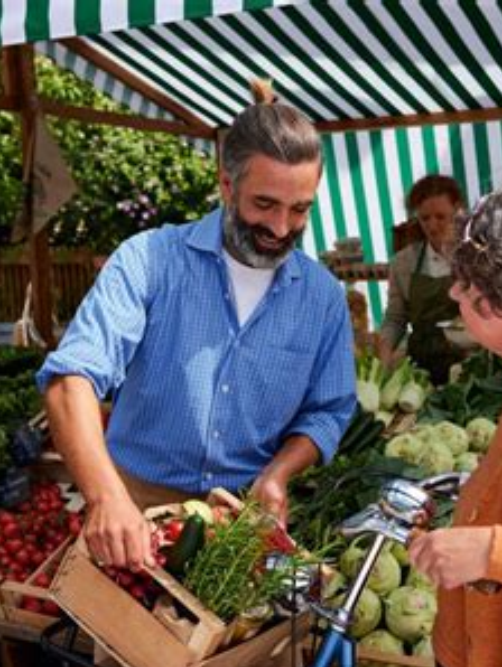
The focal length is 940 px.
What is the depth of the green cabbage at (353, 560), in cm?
289.3
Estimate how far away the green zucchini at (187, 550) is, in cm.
179.5
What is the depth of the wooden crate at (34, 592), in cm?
302.1
